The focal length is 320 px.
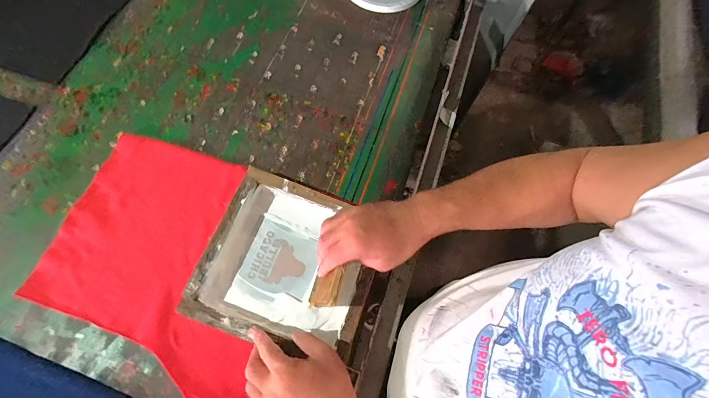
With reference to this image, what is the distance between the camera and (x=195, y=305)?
0.465 m

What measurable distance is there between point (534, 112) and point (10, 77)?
6.466 ft

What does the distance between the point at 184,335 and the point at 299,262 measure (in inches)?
7.91

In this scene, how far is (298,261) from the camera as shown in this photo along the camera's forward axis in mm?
534

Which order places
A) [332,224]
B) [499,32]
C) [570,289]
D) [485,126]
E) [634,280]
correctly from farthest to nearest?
[485,126]
[499,32]
[332,224]
[570,289]
[634,280]

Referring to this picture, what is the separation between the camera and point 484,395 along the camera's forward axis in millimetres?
306

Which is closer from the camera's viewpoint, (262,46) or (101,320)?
(101,320)

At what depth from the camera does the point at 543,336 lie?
273mm

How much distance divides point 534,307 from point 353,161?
0.395 meters

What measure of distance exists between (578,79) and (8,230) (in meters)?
2.311

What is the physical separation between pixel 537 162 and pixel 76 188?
2.429ft

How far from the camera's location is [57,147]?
1.942ft

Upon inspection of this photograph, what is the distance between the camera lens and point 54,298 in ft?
1.634

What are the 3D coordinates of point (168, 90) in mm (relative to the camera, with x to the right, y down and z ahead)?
(-373, -218, 647)

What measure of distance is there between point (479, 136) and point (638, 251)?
156.8cm

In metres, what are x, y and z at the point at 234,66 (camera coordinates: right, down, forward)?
(-0.253, -0.279, 0.678)

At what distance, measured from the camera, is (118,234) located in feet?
1.779

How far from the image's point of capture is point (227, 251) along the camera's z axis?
51.7cm

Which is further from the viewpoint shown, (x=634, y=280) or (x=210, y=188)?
(x=210, y=188)

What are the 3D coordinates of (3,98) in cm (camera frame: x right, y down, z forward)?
(-68.0, -19.4, 62.4)

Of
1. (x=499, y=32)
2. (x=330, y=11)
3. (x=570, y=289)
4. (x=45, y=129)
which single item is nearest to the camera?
(x=570, y=289)

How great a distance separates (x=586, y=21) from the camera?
5.504 feet

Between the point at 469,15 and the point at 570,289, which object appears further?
the point at 469,15
